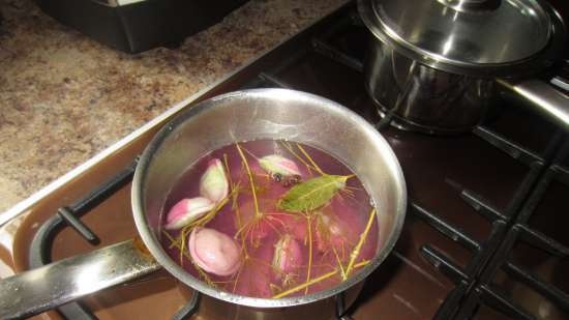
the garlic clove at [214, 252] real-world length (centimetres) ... 3.4
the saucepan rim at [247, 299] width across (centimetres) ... 14.7
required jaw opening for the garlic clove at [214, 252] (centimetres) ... 2.4
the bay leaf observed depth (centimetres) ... 45.5
